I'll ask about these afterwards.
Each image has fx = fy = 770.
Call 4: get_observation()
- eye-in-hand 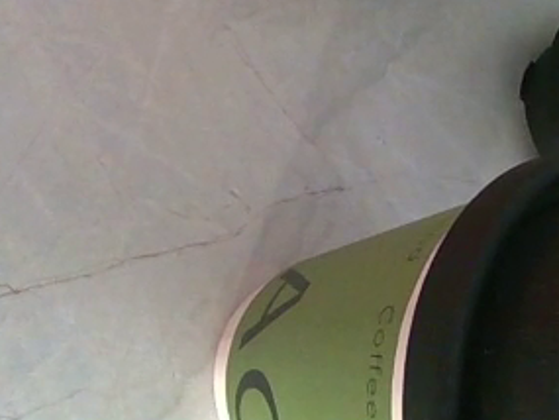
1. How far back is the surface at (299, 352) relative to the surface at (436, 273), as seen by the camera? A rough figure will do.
~41 millimeters
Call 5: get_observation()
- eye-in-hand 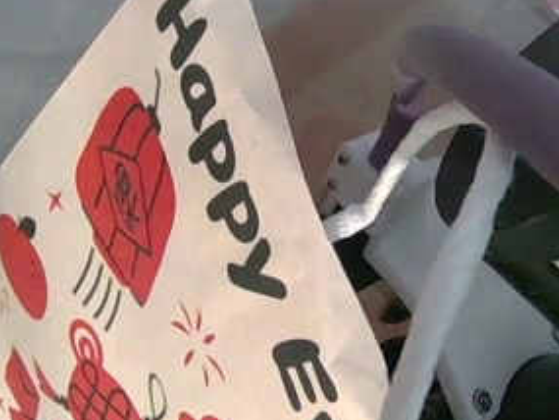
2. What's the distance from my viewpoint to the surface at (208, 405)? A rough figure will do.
~193 millimeters
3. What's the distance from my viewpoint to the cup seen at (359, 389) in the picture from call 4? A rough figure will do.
~127 millimeters
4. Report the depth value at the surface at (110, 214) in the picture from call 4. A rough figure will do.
~200 millimeters
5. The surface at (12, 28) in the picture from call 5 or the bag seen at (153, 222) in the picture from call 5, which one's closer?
The bag seen at (153, 222) in the picture from call 5
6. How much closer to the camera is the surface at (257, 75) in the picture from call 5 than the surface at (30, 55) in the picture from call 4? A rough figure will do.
38 millimeters
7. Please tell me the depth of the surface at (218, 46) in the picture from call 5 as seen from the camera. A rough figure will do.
~165 millimeters
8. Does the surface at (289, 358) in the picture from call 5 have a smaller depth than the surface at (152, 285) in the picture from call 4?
Yes
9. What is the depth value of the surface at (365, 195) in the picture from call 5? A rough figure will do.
~198 millimeters
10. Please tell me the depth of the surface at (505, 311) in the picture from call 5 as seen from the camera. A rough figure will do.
~202 millimeters
